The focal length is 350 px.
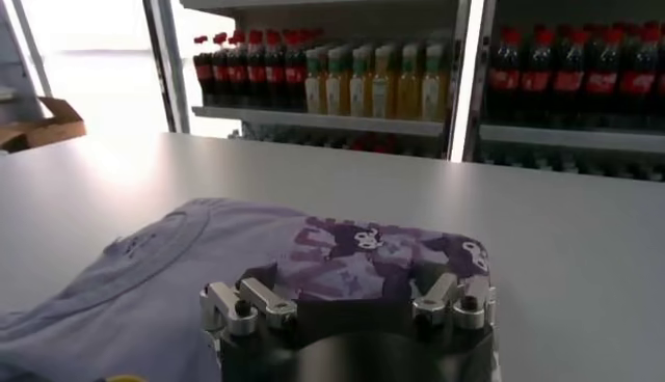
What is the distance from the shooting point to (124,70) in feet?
7.041

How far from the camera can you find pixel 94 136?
657 millimetres

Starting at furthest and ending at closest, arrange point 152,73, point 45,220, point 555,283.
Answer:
point 152,73
point 45,220
point 555,283

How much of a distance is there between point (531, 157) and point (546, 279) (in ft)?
3.110

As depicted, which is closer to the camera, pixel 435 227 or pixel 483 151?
pixel 435 227

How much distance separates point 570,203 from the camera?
369 mm

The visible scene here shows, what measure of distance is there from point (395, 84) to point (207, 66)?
2.172ft

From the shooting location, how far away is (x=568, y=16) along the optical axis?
1.051 m

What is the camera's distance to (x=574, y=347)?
0.206 m

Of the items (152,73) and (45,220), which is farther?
(152,73)

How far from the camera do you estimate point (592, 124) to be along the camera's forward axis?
34.03 inches

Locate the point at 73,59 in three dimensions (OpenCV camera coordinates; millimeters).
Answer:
(-1736, -895, 2256)

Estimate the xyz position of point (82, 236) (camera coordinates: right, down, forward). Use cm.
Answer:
(-24.6, 4.0, 33.1)

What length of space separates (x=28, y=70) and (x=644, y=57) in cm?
334.3

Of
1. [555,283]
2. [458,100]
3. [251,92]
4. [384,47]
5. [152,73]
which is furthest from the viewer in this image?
[152,73]

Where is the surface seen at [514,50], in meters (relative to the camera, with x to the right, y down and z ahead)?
(0.452, -0.367, 0.866)

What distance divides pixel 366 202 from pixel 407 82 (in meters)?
0.710

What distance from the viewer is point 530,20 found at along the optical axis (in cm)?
108.4

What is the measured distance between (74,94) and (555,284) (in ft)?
9.867

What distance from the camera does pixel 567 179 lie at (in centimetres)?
43.0

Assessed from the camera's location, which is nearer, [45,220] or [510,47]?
[45,220]

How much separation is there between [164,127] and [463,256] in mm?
2357

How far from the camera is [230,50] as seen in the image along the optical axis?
1.151 metres
